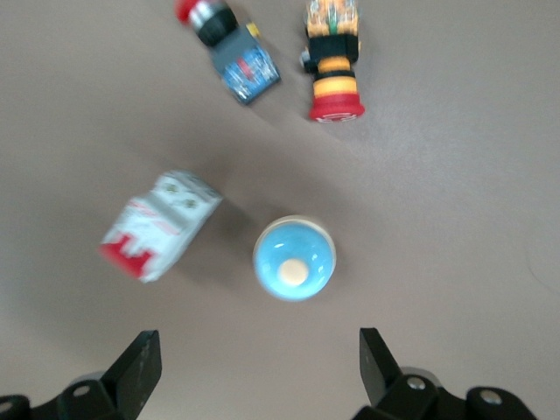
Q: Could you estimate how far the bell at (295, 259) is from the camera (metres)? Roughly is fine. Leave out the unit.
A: 0.24
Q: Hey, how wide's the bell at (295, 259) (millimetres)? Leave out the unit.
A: 63
